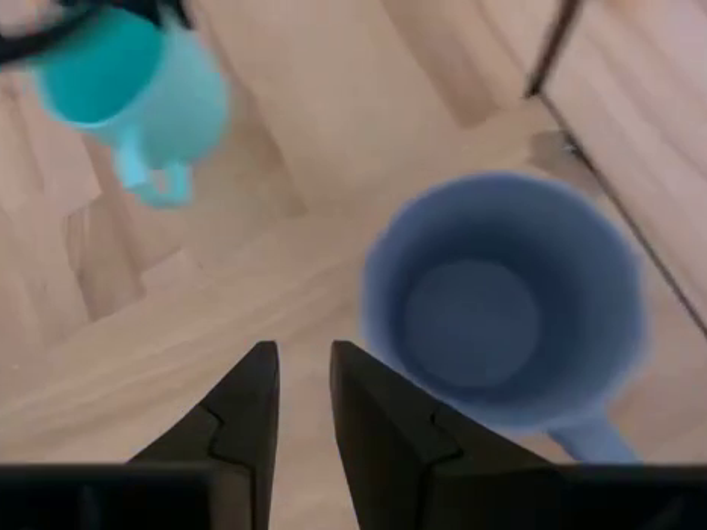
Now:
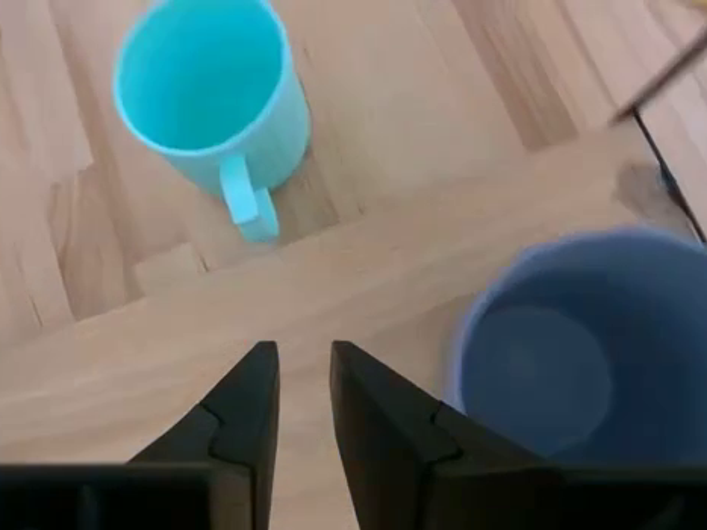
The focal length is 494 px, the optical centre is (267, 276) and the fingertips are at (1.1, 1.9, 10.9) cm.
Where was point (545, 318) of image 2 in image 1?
[479, 270]
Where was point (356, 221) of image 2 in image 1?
[321, 209]
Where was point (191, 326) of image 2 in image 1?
[187, 314]
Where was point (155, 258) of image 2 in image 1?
[157, 265]
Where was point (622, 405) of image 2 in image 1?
[545, 337]
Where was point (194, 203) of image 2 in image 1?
[186, 217]
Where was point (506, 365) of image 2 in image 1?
[449, 314]
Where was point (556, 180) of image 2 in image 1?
[479, 153]
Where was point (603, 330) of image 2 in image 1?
[524, 274]
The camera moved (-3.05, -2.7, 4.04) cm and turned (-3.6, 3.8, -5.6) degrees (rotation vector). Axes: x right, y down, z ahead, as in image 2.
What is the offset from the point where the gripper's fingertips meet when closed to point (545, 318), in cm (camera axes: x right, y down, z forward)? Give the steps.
In image 1: (479, 270)
Lens distortion: small
With the camera's turn undone = (479, 270) rotated by (3.6, -3.8, 5.6) degrees = (443, 258)
Shift in x = 443 − 545 = -102 px
Pixels from centre = 443 − 267 = 176 px
Depth = (focal length × move right − pixels from centre × move ahead) ÷ shift = (494 × (-3.05) − 176 × 4.04) ÷ (-102) = (-1506.7 − 711.04) ÷ (-102) = -2217.74 ÷ (-102) = 21.7 cm
Right of the camera = (x − centre x) × depth ÷ focal length = (545 − 267) × 21.7 ÷ 494 = 12.2 cm
Down from the camera = (y − centre y) × depth ÷ focal length = (318 − 276) × 21.7 ÷ 494 = 1.8 cm
Offset = (right, down, depth) − fingertips = (12.2, 1.8, 21.7) − (1.1, 1.9, 10.9) = (11.1, -0.1, 10.8) cm
Would closing now pinch that exact spot? no
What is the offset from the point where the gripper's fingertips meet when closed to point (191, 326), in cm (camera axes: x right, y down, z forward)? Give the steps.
In image 1: (187, 314)
Lens distortion: small
With the camera's turn undone = (187, 314) rotated by (3.6, -3.8, 5.6) degrees = (151, 274)
Shift in y = 274 − 326 = -52 px
Pixels from centre = 274 − 276 = -2 px
Depth = (focal length × move down − pixels from centre × move ahead) ÷ shift = (494 × (-2.7) − (-2) × 4.04) ÷ (-52) = (-1333.8 − (-8.08)) ÷ (-52) = -1325.72 ÷ (-52) = 25.5 cm
Right of the camera = (x − centre x) × depth ÷ focal length = (191 − 267) × 25.5 ÷ 494 = -3.9 cm
Down from the camera = (y − centre y) × depth ÷ focal length = (326 − 276) × 25.5 ÷ 494 = 2.6 cm
Offset = (right, down, depth) − fingertips = (-3.9, 2.6, 25.5) − (1.1, 1.9, 10.9) = (-5.0, 0.7, 14.6) cm
Would closing now pinch that exact spot? no
